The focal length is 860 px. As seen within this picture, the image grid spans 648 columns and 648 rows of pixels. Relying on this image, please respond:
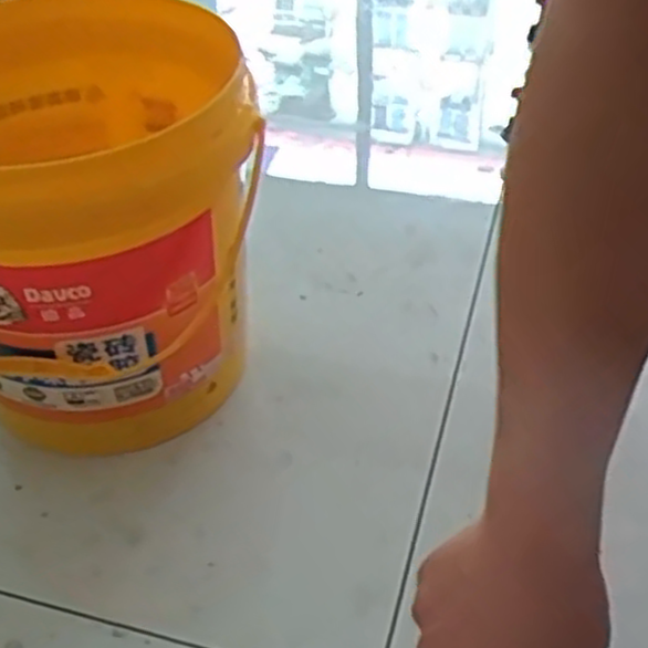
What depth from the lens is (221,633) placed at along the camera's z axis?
0.503 metres

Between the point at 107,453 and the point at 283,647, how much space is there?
0.620ft

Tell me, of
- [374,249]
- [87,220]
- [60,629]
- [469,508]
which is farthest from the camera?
[374,249]

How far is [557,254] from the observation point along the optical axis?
0.326 meters

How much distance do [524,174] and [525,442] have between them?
0.108m

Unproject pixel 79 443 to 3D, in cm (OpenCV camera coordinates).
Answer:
(-17.0, 8.3, 59.0)

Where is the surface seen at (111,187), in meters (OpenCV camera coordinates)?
(-0.112, -0.071, 0.451)

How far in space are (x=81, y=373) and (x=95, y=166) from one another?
145mm

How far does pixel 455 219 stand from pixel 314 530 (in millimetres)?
356

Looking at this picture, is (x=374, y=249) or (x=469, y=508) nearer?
(x=469, y=508)

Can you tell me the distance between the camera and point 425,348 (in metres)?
0.685

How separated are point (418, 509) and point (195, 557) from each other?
148 mm

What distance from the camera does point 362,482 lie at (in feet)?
1.915

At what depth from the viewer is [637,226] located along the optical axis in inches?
12.56

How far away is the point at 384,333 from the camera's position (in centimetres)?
70.2

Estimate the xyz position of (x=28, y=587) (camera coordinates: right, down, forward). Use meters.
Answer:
(-0.184, 0.164, 0.524)

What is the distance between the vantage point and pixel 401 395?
2.133ft

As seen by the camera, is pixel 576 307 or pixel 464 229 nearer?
pixel 576 307

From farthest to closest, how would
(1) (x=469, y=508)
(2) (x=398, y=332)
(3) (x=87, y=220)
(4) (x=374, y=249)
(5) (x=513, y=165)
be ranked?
(4) (x=374, y=249) → (2) (x=398, y=332) → (1) (x=469, y=508) → (3) (x=87, y=220) → (5) (x=513, y=165)

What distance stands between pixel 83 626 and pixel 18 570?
62 millimetres

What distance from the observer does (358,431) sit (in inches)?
24.49

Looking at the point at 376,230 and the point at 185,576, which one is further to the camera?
the point at 376,230

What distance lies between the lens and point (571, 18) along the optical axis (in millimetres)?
299
